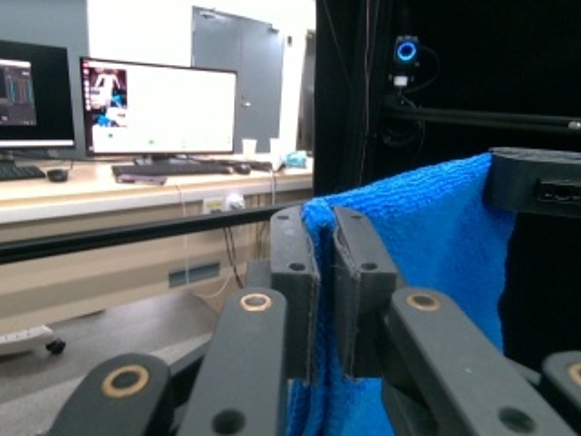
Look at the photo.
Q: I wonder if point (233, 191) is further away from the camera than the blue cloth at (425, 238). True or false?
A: True
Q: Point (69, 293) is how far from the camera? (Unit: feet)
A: 4.0 feet
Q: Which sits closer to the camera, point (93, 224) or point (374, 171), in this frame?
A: Point (93, 224)
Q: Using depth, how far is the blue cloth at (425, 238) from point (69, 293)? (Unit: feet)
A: 4.3 feet
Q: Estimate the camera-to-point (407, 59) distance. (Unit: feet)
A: 4.2 feet
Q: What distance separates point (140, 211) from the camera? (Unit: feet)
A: 4.1 feet
